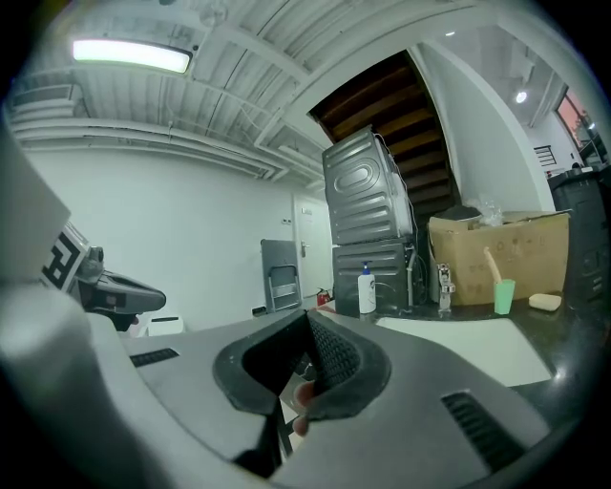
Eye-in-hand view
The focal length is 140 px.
Need the closer of the spot at (184, 249) and the spot at (321, 200) to the camera. Answer in JSON.
=> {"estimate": "spot at (184, 249)"}
The spot at (265, 230) or the spot at (300, 239), which one's closer? Answer in JSON.
=> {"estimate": "spot at (265, 230)"}
Say how far the spot at (400, 230) is from the spot at (184, 249). (in meters) Answer in JSON.
=> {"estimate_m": 2.19}
